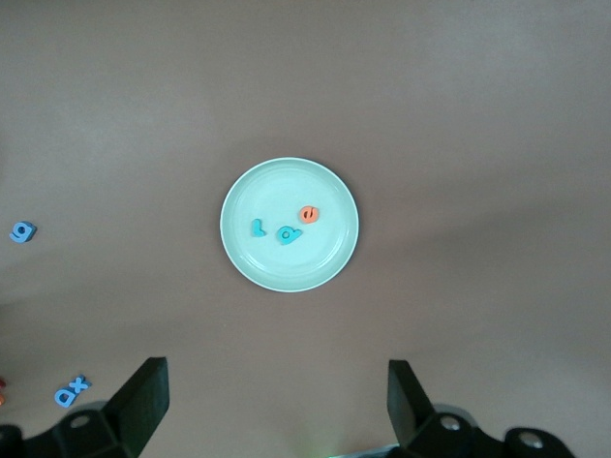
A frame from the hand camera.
Prompt: Distance of the green plate near x=244, y=260 from the lens, in centimetres?
Response: 56.5 centimetres

Prompt: Of the surface at x=220, y=95 and the surface at x=542, y=413, which is a longer way from the camera?
Response: the surface at x=542, y=413

Prompt: How much distance separates the camera from the surface at x=32, y=20, in centimetres?
Response: 49.3 centimetres

Prompt: Am I right that the surface at x=587, y=22 is closer to the camera than the surface at x=360, y=434, or not?
Response: yes

Prompt: If I'm looking through this camera, how far away is the surface at x=346, y=311, in centimetres?
Response: 59.9 centimetres

Prompt: What's the distance between the green plate near x=244, y=260 and the surface at x=32, y=20, in centimetres?
Response: 42.5 centimetres

